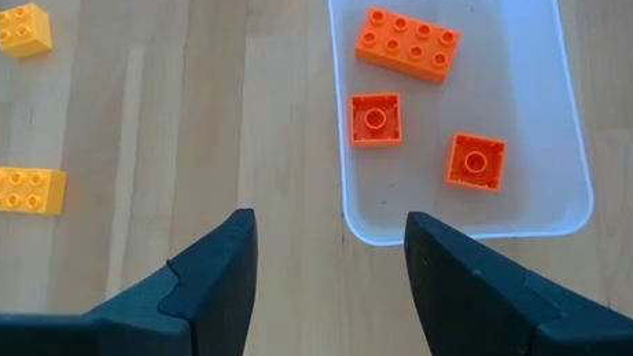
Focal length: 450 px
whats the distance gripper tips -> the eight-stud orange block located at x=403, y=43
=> 8.9 inches.
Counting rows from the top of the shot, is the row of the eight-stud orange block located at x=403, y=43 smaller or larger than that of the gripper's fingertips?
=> Smaller.
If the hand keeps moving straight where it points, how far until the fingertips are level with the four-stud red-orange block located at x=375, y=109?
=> 7.6 inches.
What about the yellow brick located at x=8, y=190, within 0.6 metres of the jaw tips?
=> Yes.
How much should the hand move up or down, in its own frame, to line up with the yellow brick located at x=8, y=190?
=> 3.1 inches down.
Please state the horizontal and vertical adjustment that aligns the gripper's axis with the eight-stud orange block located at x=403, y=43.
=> 2.6 inches to the right and 1.0 inches up.
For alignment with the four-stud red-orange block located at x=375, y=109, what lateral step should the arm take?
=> 1.8 inches to the right.
